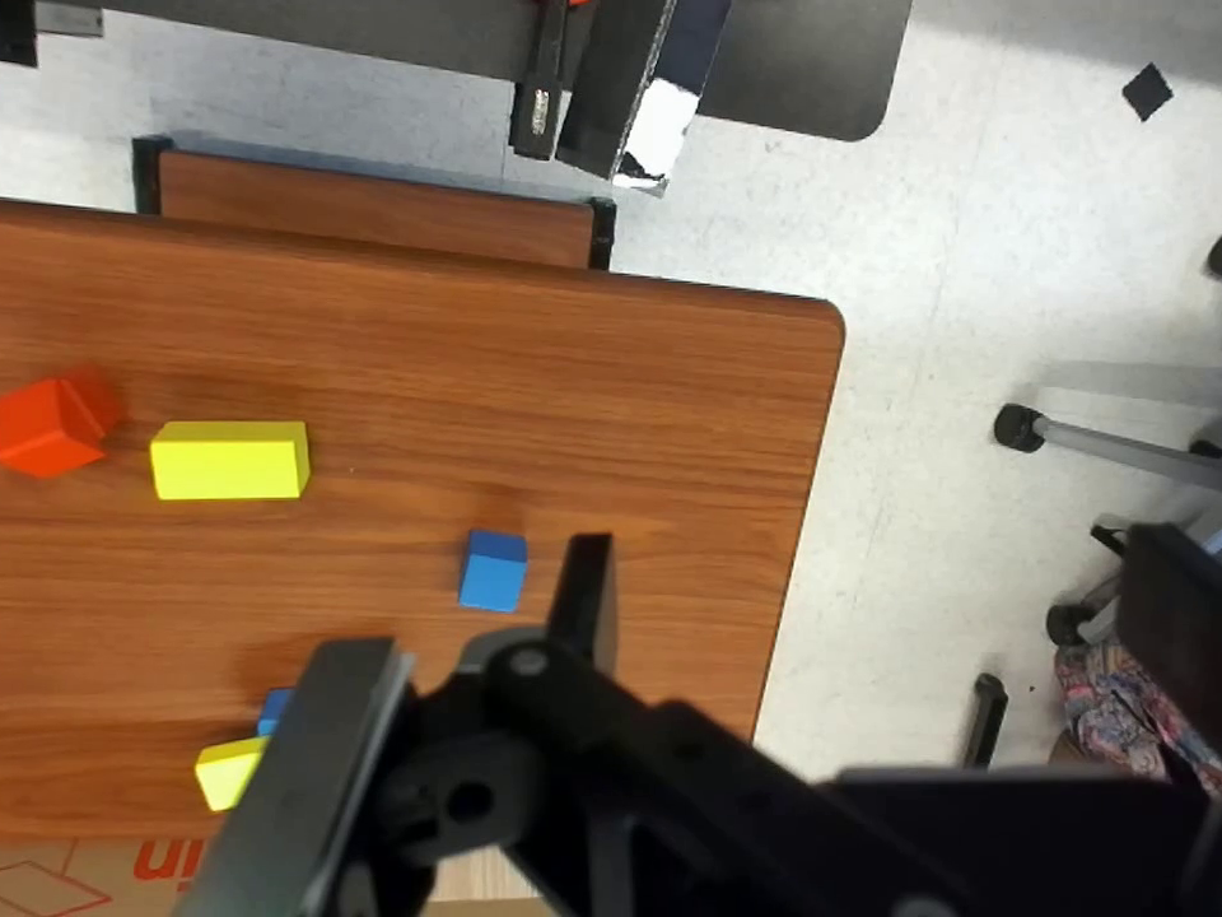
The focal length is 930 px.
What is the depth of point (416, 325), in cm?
43.7
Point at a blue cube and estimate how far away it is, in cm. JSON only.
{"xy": [493, 575], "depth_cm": 46.1}
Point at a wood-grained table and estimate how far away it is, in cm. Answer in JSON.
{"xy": [535, 394], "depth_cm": 46.1}
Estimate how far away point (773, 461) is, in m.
0.500
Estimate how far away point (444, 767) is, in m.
0.102
